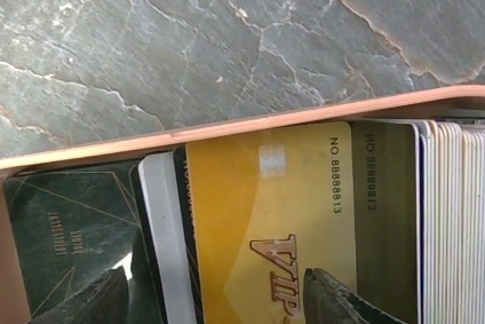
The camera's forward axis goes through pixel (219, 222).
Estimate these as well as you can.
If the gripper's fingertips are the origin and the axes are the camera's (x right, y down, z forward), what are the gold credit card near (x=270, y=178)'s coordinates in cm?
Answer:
(1.7, -3.0, -0.2)
